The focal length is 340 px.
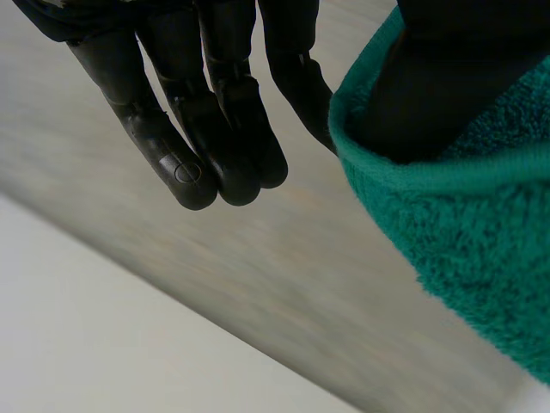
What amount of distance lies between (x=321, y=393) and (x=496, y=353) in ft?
0.906

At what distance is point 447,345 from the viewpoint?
1.719 ft

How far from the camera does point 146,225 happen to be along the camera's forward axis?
1.984ft

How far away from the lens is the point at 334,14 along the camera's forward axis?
0.501 meters

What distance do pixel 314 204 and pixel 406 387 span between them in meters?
0.329

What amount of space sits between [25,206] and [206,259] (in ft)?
1.276

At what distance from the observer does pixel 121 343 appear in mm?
579

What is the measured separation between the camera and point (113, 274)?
0.614 meters

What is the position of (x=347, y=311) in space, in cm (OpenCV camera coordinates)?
(11.7, 16.7, 54.7)

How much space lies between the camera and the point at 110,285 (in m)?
0.609

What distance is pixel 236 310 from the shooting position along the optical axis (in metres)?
0.583

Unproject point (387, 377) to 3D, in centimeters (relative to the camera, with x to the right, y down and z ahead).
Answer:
(18.0, 27.1, 54.1)

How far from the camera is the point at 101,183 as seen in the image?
0.616 metres

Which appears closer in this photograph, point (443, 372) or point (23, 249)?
point (443, 372)

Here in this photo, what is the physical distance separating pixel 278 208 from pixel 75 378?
1.462ft

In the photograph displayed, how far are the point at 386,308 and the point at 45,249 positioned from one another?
62.3cm

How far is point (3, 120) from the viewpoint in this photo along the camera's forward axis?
2.124 ft

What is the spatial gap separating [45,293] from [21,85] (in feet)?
1.288

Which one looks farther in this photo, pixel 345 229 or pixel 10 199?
pixel 10 199

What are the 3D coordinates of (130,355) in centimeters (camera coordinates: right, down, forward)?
(-24.9, 25.0, 57.3)

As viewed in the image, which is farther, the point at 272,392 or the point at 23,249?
the point at 23,249
